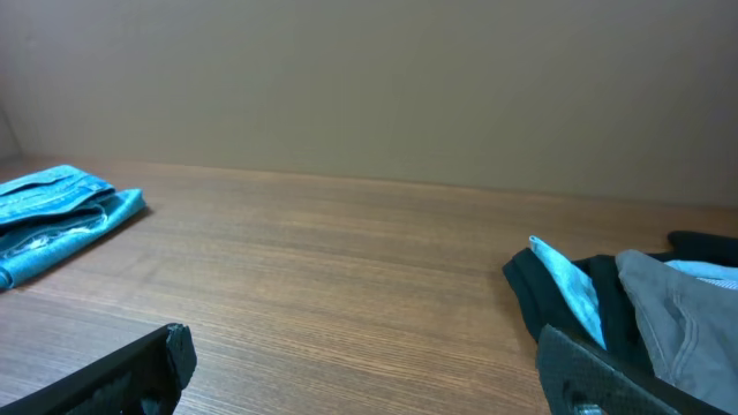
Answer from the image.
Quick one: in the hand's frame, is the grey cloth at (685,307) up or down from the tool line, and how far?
down by 140 millimetres
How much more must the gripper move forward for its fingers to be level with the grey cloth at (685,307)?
about 184 millimetres
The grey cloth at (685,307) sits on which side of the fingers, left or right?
right
